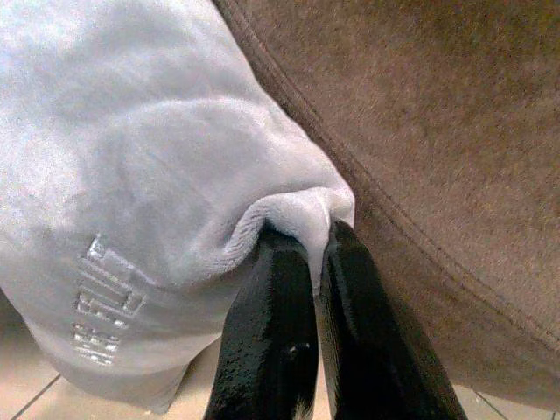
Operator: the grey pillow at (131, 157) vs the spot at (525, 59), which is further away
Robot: spot at (525, 59)
